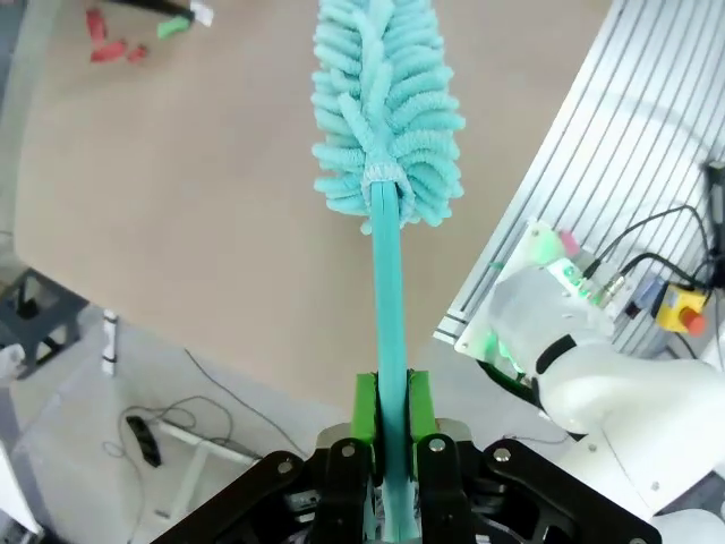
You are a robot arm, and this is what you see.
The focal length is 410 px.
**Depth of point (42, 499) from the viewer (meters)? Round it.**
2.44

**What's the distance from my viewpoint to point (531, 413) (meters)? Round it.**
1.56

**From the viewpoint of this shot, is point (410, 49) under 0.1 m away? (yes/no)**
no

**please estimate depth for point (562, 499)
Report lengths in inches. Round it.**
3

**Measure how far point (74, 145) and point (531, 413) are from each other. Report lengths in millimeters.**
1719

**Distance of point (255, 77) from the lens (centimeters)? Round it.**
37

